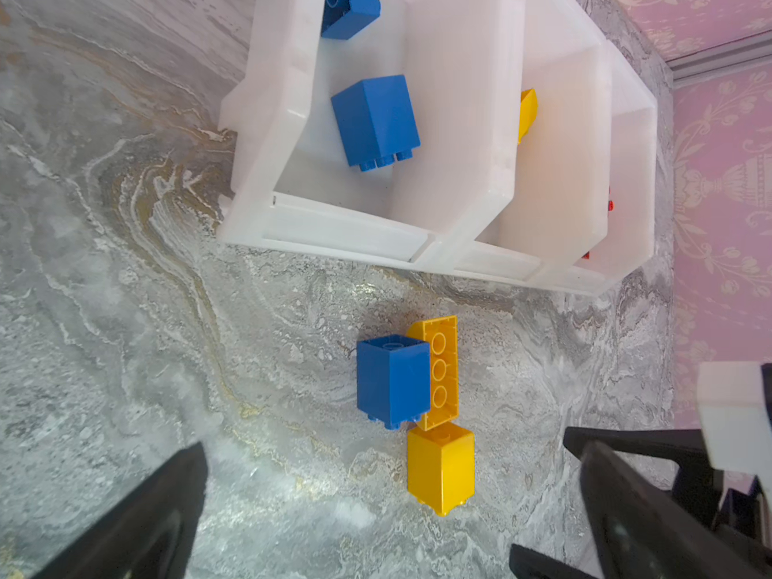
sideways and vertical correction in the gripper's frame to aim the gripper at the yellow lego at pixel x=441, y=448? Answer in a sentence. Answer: To line the gripper up with the yellow lego at pixel x=441, y=448 in its own frame, it should move 3.0 cm right and 12.4 cm down.
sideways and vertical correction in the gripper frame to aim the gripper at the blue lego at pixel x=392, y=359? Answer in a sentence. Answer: Aligning the claw with the blue lego at pixel x=392, y=359 in the gripper frame takes 0.1 cm left and 6.2 cm down.
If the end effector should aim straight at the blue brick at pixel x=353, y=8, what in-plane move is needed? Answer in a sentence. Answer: Move the gripper 2.0 cm left and 9.9 cm up.
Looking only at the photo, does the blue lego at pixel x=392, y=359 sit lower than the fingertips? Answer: No.
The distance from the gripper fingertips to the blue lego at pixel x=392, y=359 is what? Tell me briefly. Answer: approx 11.9 cm
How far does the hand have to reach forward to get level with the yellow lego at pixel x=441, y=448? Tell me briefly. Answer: Close to 9.8 cm.
